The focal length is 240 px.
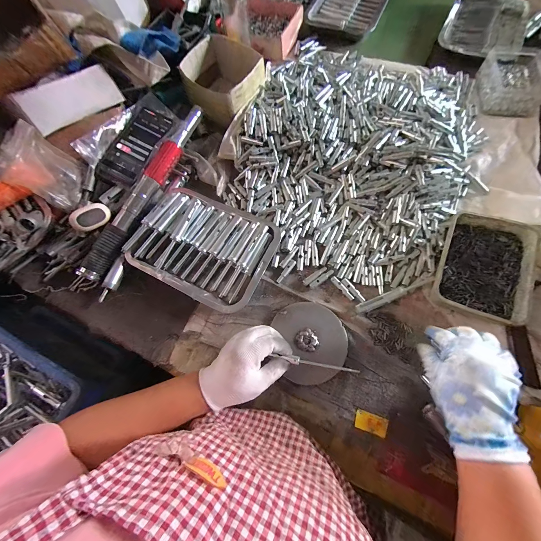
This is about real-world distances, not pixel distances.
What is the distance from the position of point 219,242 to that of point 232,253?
0.036 metres

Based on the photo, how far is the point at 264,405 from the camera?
371mm

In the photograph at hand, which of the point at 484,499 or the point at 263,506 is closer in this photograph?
the point at 263,506

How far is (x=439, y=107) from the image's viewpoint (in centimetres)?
49.4

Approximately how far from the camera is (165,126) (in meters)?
0.497

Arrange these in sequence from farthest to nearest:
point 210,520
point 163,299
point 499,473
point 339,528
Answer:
point 163,299
point 499,473
point 339,528
point 210,520

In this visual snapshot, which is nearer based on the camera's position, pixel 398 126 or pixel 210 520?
pixel 210 520

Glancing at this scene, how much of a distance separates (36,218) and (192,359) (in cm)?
37.1

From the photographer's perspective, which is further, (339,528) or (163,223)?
(163,223)

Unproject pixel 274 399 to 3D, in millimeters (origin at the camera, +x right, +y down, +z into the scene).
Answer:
(7, 200, 373)

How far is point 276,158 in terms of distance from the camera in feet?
1.640

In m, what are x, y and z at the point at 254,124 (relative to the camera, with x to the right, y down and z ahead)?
(-0.033, -0.303, 0.501)

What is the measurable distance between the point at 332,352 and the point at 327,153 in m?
0.374

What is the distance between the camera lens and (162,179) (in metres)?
0.477

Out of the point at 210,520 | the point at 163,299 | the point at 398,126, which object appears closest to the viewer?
the point at 210,520

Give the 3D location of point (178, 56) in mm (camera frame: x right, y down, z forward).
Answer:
(-205, -476, 534)

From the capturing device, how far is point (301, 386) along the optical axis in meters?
0.376

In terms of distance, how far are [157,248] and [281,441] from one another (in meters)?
0.370

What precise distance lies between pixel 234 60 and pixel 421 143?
0.454 meters

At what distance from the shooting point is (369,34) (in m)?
0.639

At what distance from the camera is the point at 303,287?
17.11 inches

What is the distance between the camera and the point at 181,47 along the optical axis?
54.1 cm

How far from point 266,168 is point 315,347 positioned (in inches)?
14.36
